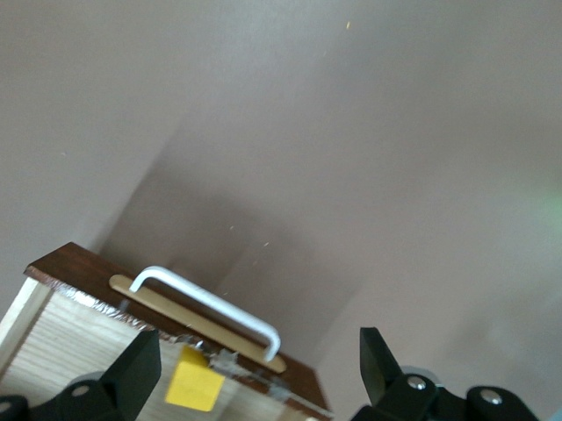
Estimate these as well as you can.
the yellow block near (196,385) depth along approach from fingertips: 16 centimeters
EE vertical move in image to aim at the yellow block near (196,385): down
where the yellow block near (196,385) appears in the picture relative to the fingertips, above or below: below
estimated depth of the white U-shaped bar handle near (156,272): 33 centimeters
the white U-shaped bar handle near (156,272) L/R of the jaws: left
